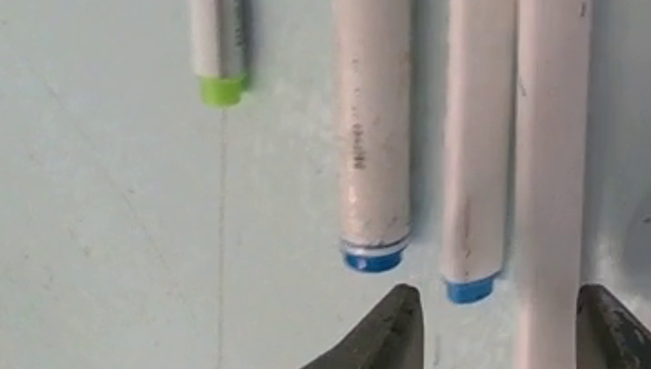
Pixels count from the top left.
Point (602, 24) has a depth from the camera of 5.1 in.
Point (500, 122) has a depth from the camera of 5.6 in.
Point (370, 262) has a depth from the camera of 6.6 in.
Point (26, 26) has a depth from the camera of 9.2 in.
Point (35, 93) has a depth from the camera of 9.6 in.
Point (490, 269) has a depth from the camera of 6.1 in.
